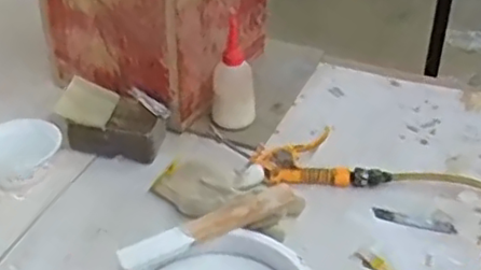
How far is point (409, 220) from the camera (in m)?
0.859
